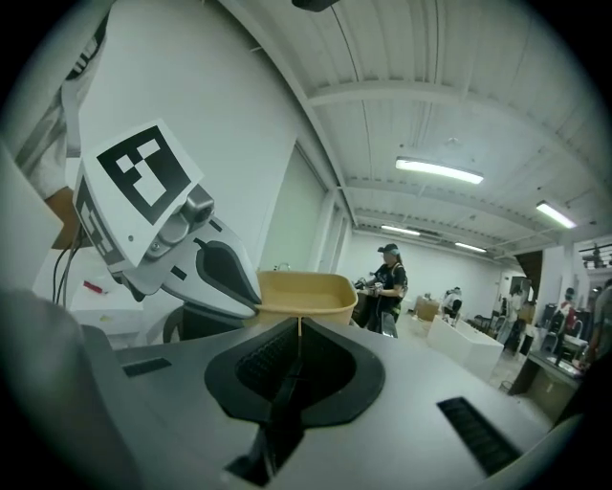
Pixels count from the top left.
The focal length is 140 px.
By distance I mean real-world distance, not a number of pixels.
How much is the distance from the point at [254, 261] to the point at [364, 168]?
Approximately 228.7 cm.

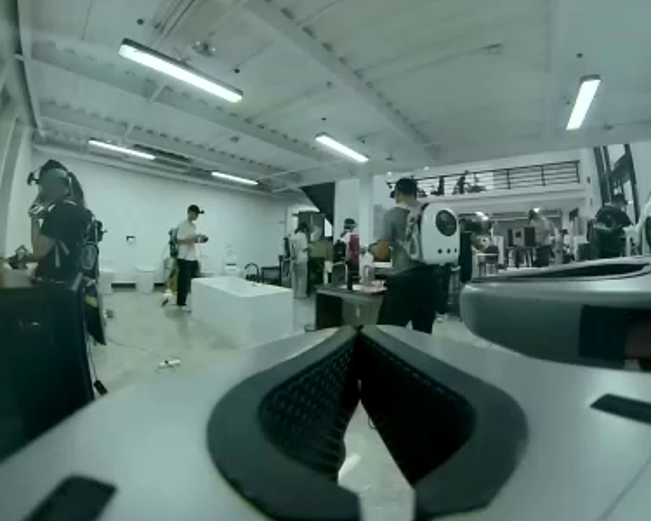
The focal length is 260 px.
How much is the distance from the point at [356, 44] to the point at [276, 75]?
Approximately 89.5 cm.

